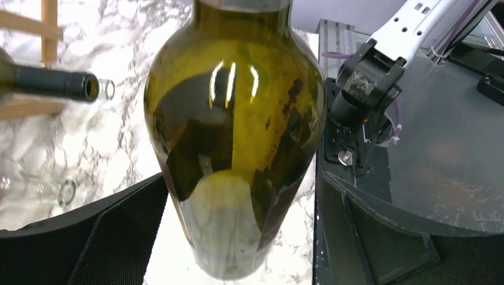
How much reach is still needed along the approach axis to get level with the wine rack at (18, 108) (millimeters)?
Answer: Approx. 162 mm.
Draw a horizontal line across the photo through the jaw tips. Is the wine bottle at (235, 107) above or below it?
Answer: In the photo, the wine bottle at (235, 107) is above the jaw tips.
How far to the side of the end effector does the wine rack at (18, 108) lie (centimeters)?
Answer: My estimate is 28.8 cm left.
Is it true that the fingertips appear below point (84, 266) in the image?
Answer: No.
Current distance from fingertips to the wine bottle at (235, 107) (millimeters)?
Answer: Around 78 mm to the wine bottle at (235, 107).
